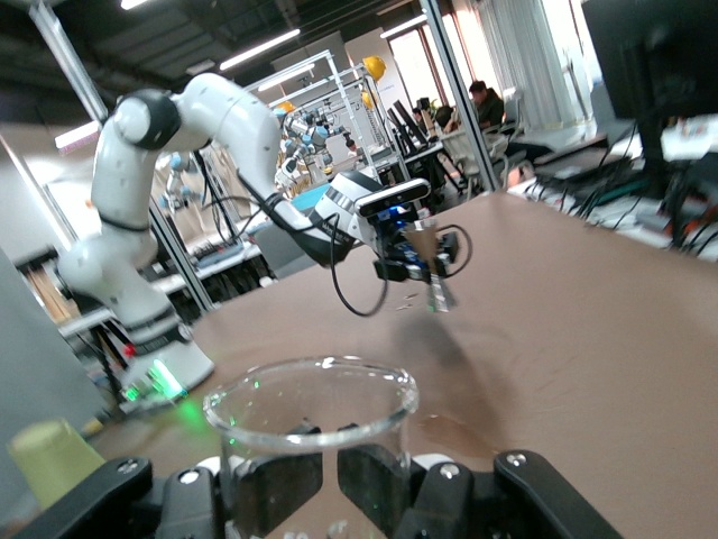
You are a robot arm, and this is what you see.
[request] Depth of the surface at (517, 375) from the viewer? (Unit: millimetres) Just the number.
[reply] 579
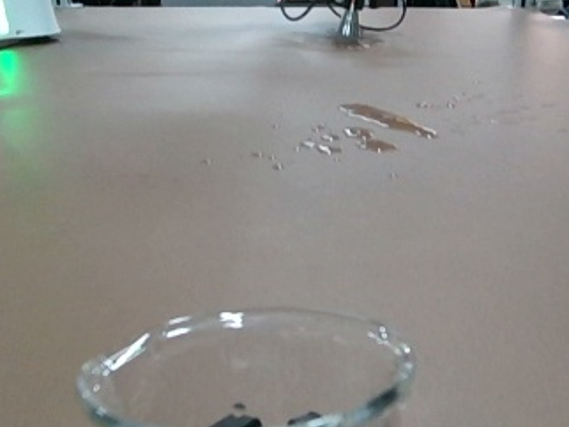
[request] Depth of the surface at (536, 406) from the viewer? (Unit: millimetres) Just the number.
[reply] 248
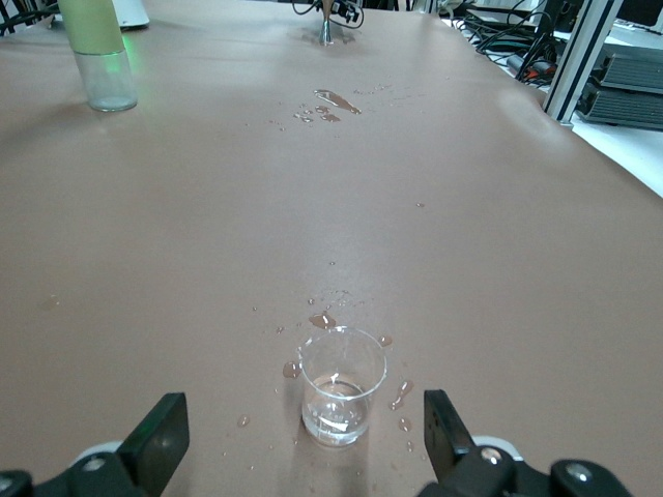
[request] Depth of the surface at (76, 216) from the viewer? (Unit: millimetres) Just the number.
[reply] 413
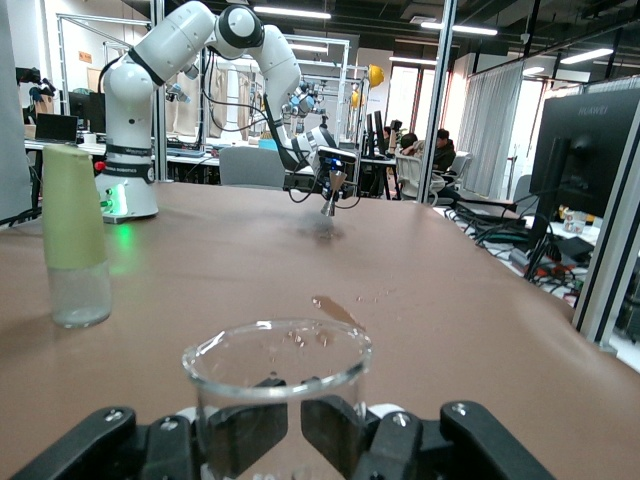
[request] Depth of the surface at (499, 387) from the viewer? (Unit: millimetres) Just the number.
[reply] 477
